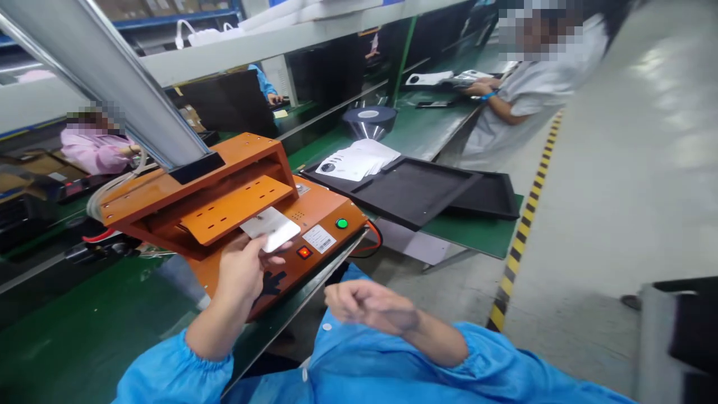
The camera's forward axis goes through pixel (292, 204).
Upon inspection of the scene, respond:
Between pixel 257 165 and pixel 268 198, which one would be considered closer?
pixel 268 198

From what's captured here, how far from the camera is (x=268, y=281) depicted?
0.33 m

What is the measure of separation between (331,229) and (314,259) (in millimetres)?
90

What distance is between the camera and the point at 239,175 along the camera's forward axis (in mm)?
324

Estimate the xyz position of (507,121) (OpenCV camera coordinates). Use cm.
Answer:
(98.9, -50.8, 82.9)

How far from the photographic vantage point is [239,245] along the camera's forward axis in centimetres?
28.2

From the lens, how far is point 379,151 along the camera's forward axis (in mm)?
645

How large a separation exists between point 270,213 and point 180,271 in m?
0.35

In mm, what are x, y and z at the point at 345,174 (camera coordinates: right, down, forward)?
(181, -135, 620)

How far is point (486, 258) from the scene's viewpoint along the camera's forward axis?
1.05m

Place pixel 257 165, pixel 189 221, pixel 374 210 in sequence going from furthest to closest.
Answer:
pixel 374 210 > pixel 257 165 > pixel 189 221

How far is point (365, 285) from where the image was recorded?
0.26 m

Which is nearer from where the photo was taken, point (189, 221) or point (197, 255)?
point (189, 221)

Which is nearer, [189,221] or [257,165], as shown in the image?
[189,221]

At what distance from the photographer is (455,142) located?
102.8 centimetres

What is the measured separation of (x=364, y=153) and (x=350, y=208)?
0.38 meters

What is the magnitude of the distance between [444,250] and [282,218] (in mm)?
1161

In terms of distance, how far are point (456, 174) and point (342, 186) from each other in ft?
1.10

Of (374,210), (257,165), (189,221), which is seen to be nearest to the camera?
(189,221)

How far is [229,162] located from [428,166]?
2.034ft

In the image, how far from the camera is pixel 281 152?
319 mm

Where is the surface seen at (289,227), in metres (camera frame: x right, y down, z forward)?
(-0.007, 0.051, 0.301)

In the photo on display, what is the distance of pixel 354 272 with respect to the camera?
1.958 ft
